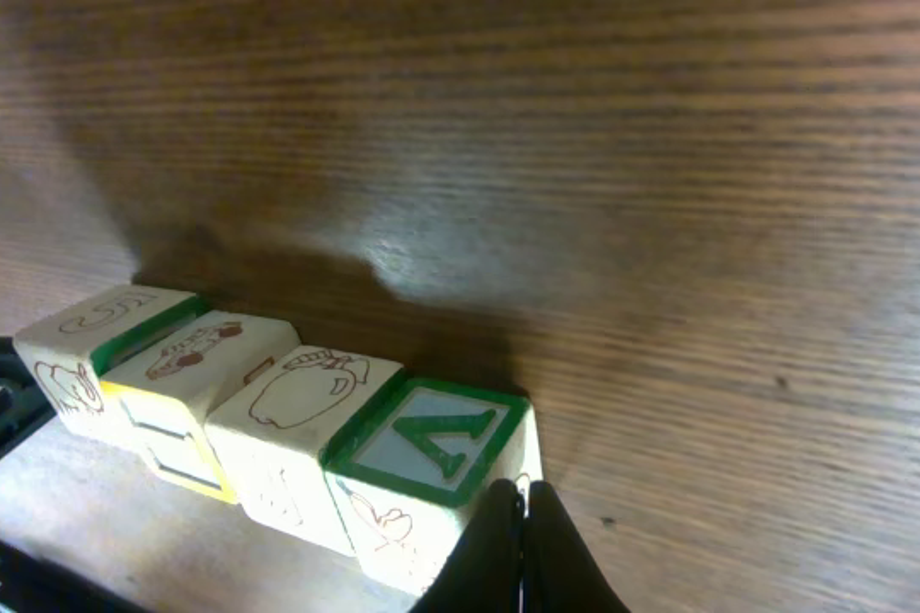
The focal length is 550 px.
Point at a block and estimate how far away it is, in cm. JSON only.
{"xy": [172, 383], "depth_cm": 11.3}
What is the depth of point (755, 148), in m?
0.072
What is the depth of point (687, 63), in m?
0.071
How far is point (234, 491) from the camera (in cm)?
11.6
